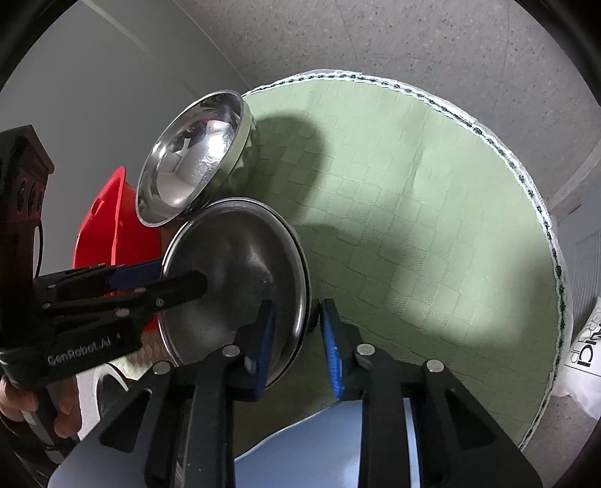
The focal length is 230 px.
How far from the camera would you say the green mat at pixel [431, 209] is?
A: 0.7 inches
B: 1.4 inches
C: 5.4 inches
D: 2.8 inches
Answer: C: 5.4 inches
Determine whether the point at [200, 104] is positioned at a distance of less than 5 inches from the camera.
A: No
B: Yes
Answer: A: No
Given the point at [167, 178] and the point at [359, 187], return the one closer to the camera.
A: the point at [167, 178]
B: the point at [359, 187]
Answer: B: the point at [359, 187]
I'd like the distance from the camera to the point at [360, 227].
A: 15.4 inches
B: 9.8 inches
C: 24.3 inches
D: 6.2 inches
Answer: D: 6.2 inches
What distance is the point at [439, 101] from the camera at?
A: 10.8 inches
B: 5.9 inches
C: 19.9 inches
Answer: B: 5.9 inches
i need the depth for the point at [324, 269]
A: 6.4 inches
B: 12.3 inches
Answer: A: 6.4 inches
Under 10 inches from the camera, the point at [283, 356]?
A: Yes
B: No
Answer: A: Yes
